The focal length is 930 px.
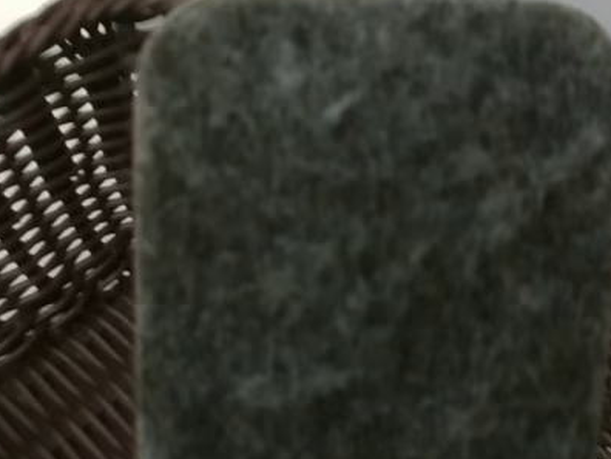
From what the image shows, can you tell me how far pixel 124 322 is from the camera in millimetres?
371

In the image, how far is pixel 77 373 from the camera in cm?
35.8

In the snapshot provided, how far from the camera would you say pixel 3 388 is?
35.4cm

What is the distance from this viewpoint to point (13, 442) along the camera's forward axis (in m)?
0.34

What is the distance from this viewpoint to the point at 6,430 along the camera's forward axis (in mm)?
344

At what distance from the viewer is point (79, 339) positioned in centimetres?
36.7

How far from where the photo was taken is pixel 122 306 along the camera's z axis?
376mm

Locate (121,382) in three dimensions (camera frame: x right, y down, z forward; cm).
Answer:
(-7.0, 5.8, 35.5)

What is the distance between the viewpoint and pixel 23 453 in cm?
33.9

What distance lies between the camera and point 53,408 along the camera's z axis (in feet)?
1.15
